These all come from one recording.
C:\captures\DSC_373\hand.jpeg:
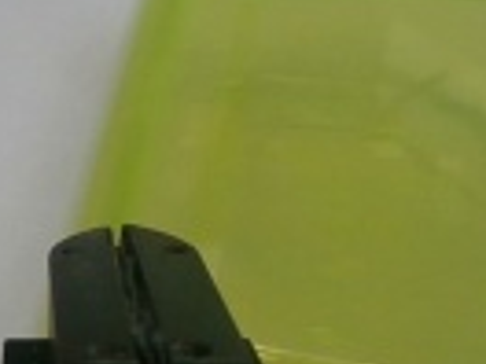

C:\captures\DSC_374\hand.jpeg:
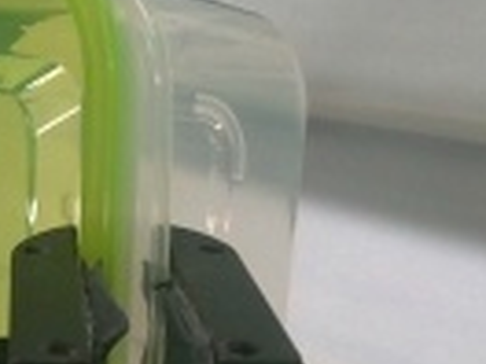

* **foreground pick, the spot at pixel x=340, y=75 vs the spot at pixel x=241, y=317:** The spot at pixel x=241, y=317.
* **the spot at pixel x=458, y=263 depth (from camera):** 294 mm.
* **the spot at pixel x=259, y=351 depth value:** 76 mm.
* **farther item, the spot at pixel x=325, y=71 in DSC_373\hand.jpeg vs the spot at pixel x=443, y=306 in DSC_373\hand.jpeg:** The spot at pixel x=325, y=71 in DSC_373\hand.jpeg.
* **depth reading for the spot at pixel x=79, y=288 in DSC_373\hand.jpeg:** 91 mm.
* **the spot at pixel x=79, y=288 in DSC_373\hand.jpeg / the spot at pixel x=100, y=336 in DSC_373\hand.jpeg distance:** 12 mm.
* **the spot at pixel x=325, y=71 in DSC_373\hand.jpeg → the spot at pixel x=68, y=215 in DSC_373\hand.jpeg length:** 92 mm.
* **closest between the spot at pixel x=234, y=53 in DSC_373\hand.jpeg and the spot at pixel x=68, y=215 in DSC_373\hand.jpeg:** The spot at pixel x=68, y=215 in DSC_373\hand.jpeg.
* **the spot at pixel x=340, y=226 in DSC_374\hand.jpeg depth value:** 327 mm.
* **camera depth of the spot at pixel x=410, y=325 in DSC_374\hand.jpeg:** 286 mm.
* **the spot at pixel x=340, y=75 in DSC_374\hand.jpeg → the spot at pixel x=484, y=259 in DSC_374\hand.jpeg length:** 112 mm.
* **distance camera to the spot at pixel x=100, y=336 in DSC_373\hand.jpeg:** 81 mm.
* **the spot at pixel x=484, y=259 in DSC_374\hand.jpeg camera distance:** 291 mm.
